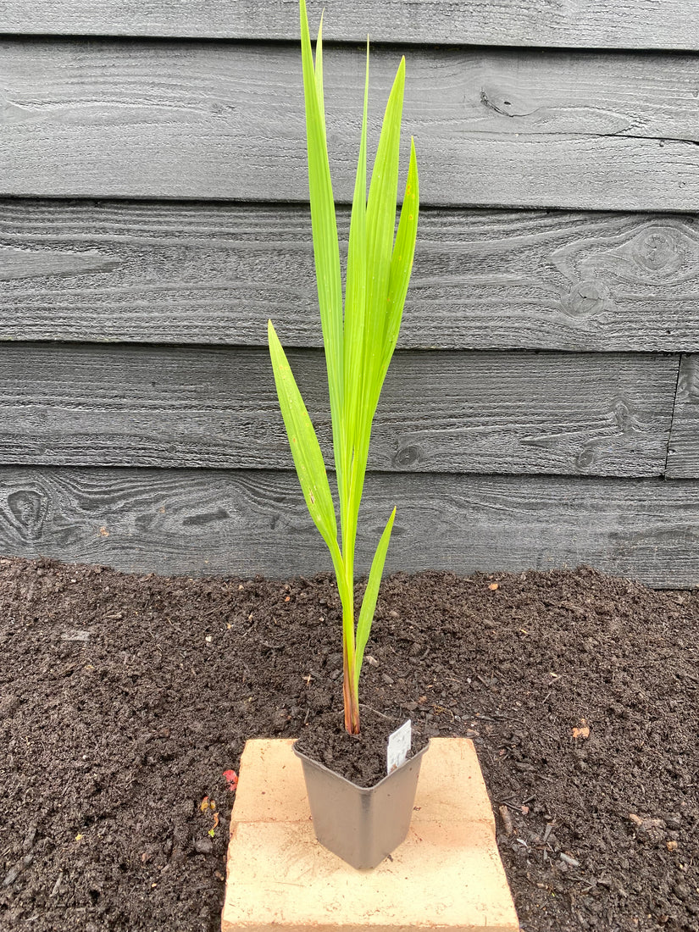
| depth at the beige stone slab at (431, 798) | 73.2 centimeters |
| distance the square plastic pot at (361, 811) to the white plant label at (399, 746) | 6.1 centimeters |
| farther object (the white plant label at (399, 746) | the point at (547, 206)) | The point at (547, 206) |
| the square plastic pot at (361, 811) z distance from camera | 62.7 centimeters |
